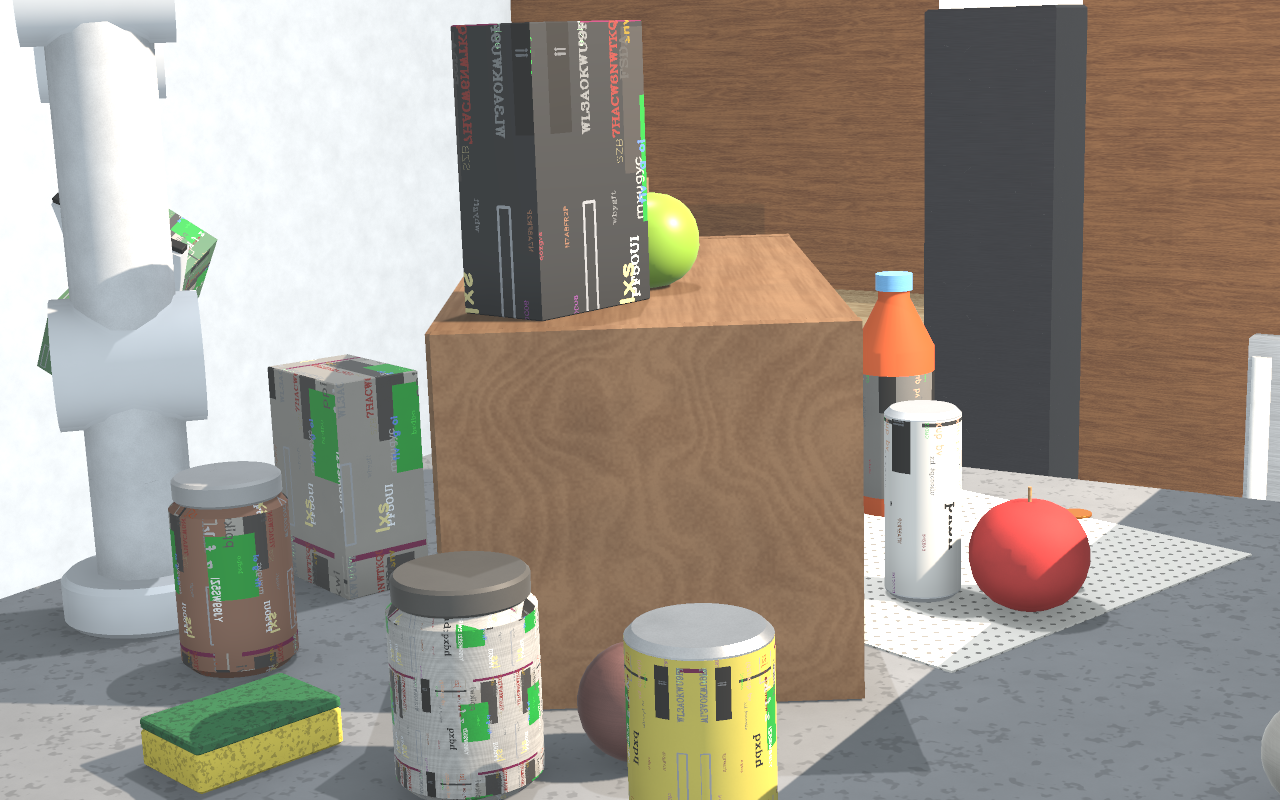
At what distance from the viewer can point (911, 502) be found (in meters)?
1.19

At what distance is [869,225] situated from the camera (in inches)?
160.63

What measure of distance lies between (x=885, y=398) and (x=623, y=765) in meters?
0.53

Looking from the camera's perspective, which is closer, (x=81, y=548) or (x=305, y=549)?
(x=305, y=549)

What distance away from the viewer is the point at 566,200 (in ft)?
3.38

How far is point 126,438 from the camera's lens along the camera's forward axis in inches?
46.60

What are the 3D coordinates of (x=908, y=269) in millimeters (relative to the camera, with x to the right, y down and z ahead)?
(622, -302, 4036)

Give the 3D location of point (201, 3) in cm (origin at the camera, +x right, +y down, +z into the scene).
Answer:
(-97.6, -88.3, 387.6)

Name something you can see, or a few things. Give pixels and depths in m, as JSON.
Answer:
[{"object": "box", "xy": [349, 469], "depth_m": 1.241}, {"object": "jar", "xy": [233, 569], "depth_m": 1.090}]

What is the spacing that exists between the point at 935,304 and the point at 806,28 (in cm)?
172.4

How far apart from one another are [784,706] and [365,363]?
44.6cm

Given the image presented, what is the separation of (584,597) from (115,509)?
372mm

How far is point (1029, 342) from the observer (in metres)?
2.46

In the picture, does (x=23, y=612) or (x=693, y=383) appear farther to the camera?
(x=23, y=612)

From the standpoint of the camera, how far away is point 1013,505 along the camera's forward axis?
117.2 cm

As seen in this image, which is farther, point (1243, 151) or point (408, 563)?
point (1243, 151)

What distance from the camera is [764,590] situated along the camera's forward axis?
1.02m

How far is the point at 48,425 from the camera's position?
12.081ft
